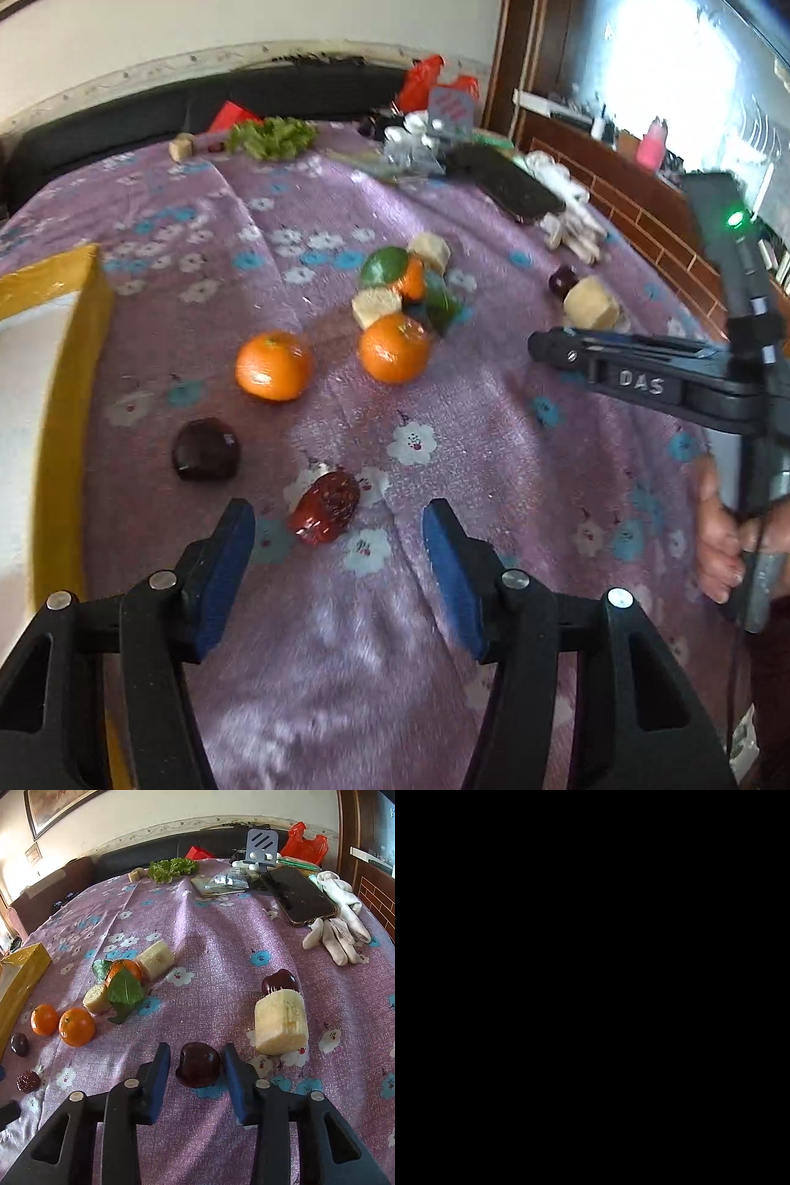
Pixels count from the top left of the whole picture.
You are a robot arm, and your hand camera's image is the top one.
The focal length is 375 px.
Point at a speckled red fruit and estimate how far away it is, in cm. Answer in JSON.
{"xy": [326, 508], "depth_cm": 13.7}
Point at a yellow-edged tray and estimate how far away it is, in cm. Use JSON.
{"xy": [63, 389], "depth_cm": 13.6}
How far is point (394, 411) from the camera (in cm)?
18.1
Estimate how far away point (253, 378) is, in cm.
16.3
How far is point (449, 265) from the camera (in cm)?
25.9
